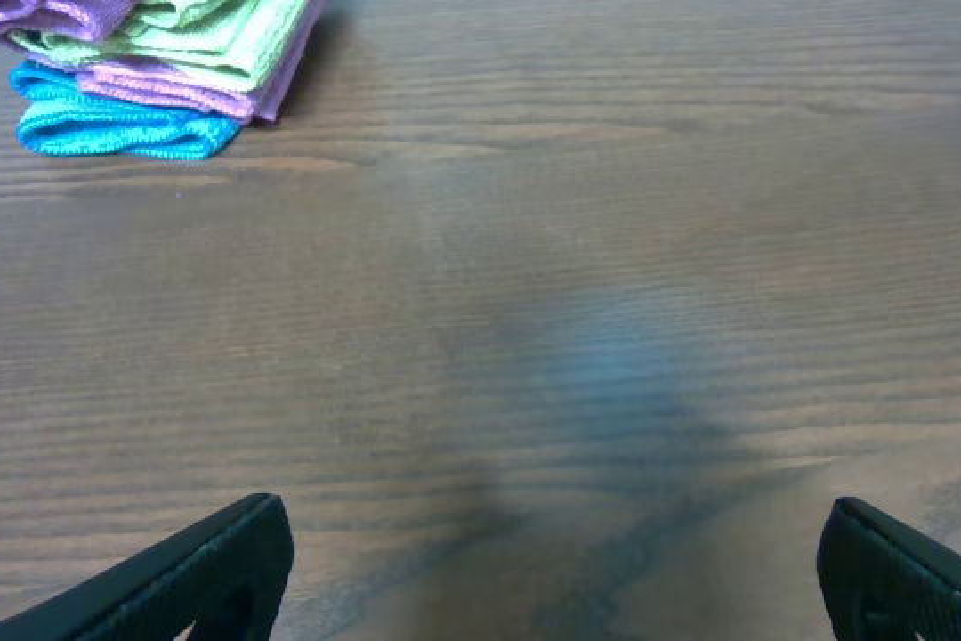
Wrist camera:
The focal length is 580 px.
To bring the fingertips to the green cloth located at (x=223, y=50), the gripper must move 14.6 cm left, 6.9 cm up and 21.2 cm forward.
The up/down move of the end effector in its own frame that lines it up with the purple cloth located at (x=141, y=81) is 5.7 cm up.
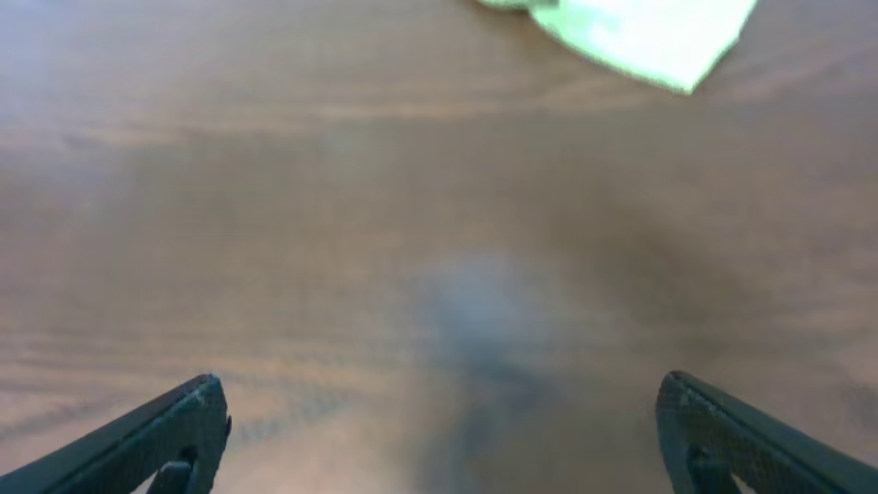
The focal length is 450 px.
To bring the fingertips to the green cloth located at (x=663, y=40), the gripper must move 15.1 cm right, 7.3 cm up and 25.4 cm forward.
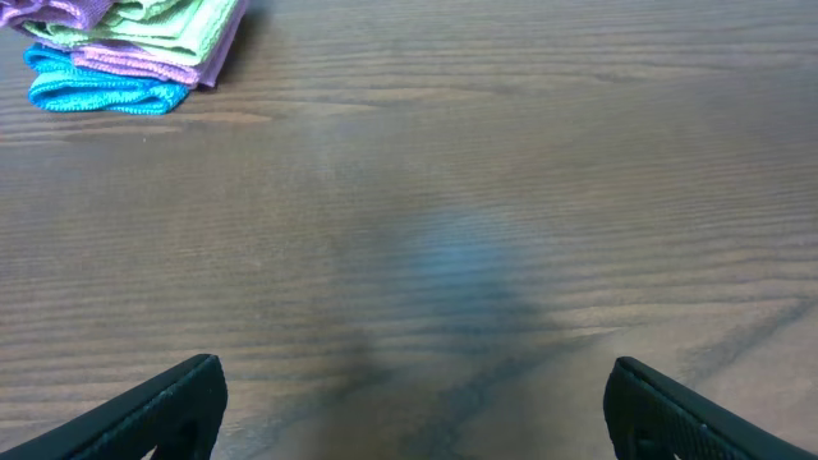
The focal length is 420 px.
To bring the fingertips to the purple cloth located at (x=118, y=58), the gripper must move 18.4 cm left, 5.7 cm up and 20.7 cm forward.
